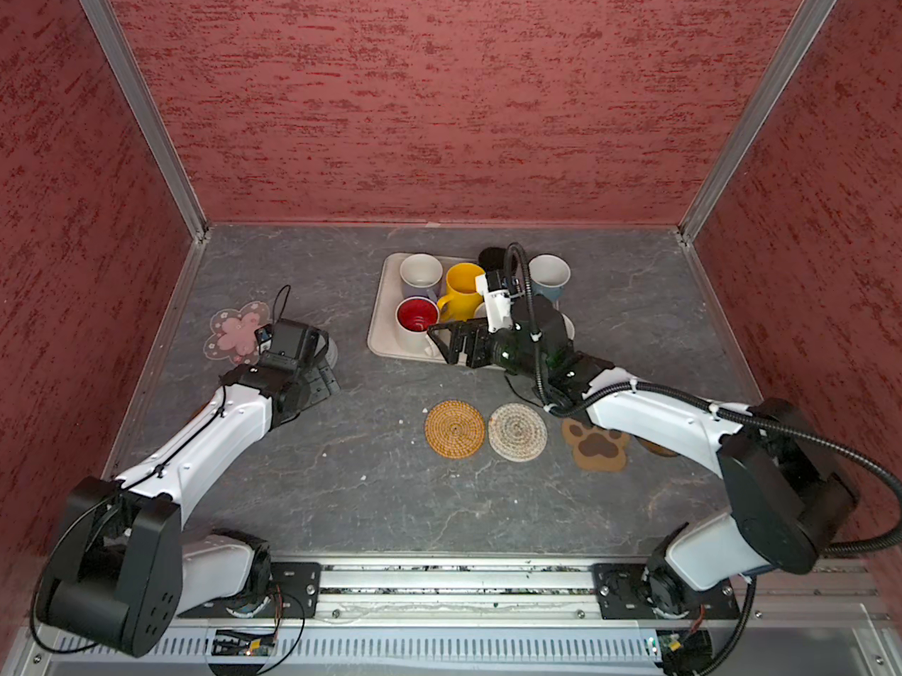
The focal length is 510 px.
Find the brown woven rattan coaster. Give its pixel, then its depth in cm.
(455, 429), 91.8 cm
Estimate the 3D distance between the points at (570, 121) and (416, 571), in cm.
85.9
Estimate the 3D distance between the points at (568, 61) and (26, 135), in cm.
87.7
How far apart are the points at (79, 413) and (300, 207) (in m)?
0.613
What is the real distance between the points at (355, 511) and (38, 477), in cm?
47.5
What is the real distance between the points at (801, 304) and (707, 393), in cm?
22.5
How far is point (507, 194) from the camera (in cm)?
119.6
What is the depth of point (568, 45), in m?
0.912
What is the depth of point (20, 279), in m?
0.725
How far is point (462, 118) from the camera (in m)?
1.034
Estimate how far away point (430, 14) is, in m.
0.871
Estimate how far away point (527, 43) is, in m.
0.909
